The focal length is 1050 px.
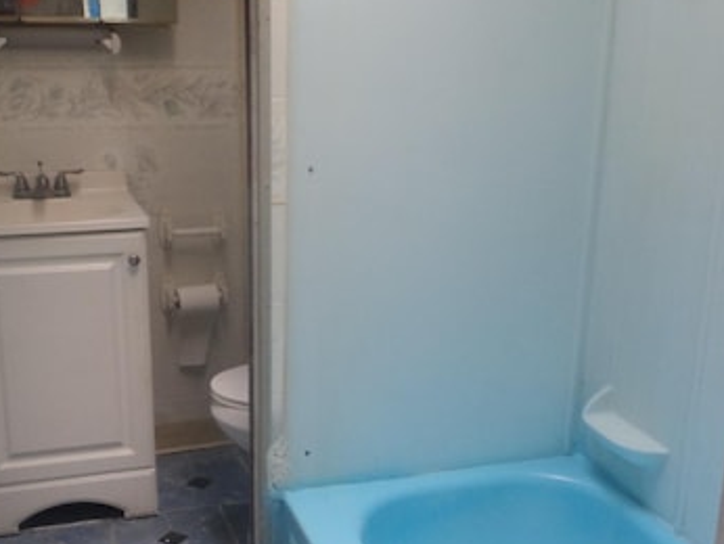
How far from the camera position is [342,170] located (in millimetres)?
2246

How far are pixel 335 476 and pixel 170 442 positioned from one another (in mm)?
1233

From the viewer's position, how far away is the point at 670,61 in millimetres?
2163

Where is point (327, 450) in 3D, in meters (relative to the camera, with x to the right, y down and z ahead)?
(-0.08, 0.41, 2.40)

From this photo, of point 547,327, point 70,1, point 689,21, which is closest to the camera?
point 689,21

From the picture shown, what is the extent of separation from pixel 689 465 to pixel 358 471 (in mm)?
748

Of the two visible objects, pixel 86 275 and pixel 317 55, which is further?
pixel 86 275

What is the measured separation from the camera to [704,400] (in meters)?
2.11

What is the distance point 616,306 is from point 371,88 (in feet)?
2.48

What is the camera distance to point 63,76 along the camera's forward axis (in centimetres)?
313

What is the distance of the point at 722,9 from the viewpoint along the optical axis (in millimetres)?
2009

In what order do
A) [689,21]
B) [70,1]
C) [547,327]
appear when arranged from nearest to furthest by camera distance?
[689,21], [547,327], [70,1]

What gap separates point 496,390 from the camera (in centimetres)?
252

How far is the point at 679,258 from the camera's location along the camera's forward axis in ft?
7.13

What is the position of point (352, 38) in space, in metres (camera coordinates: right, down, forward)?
(-0.02, -0.48, 2.19)

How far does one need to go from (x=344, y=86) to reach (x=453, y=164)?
304 millimetres

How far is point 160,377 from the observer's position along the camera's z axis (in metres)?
3.47

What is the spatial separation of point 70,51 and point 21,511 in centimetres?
132

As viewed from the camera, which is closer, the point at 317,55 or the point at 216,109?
the point at 317,55

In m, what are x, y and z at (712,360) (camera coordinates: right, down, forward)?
(0.70, 0.18, 2.08)

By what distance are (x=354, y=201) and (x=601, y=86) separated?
631mm

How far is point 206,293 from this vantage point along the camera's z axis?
334 cm

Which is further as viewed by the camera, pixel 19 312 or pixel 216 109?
pixel 216 109
